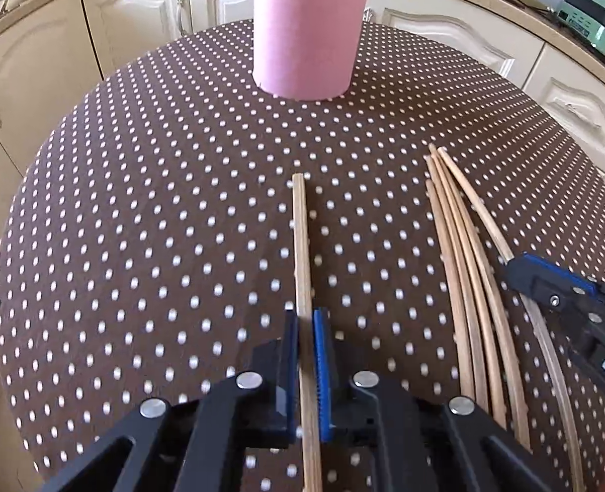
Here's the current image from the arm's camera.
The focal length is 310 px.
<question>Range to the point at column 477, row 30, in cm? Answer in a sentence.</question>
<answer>The distance from the camera to the point at column 477, row 30 is 40.3 cm.</answer>
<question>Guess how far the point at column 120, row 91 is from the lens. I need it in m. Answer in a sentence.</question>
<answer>The point at column 120, row 91 appears at a camera distance of 0.205 m.</answer>
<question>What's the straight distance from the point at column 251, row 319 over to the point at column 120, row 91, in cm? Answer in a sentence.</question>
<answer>The 3D distance between the point at column 251, row 319 and the point at column 120, row 91 comes to 22.3 cm.</answer>
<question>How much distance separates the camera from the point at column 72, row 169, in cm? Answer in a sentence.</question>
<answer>The point at column 72, row 169 sits 15.9 cm from the camera.</answer>
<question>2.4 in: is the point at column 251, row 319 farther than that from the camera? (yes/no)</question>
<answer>yes</answer>
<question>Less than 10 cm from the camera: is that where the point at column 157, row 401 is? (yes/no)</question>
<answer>yes</answer>
